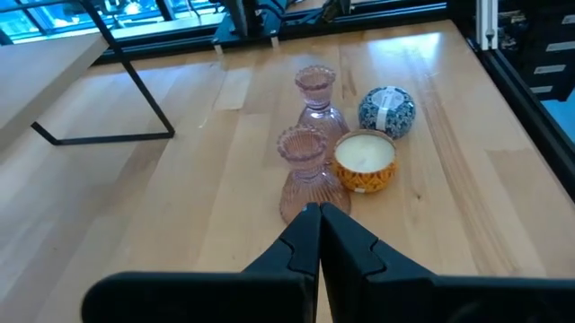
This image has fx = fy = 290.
The span of the orange patterned bowl at (366, 157) from edge to edge is fifty-seven millimetres.
